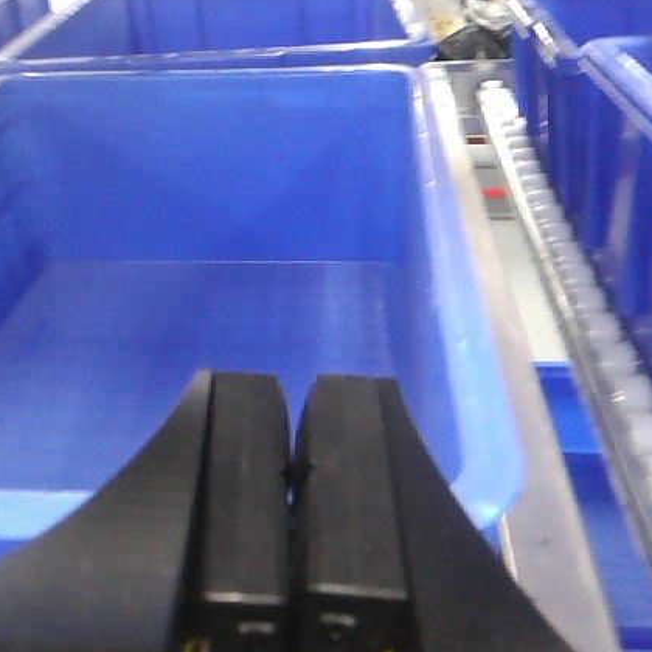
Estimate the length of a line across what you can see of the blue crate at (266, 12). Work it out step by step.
Real span ≈ 34.8 cm
Edges: (49, 17), (414, 10)
Apparent span = √((414 − 49)² + (17 − 10)²) = 365 px
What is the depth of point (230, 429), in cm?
10.5
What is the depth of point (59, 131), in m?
0.586
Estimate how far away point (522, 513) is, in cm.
36.9
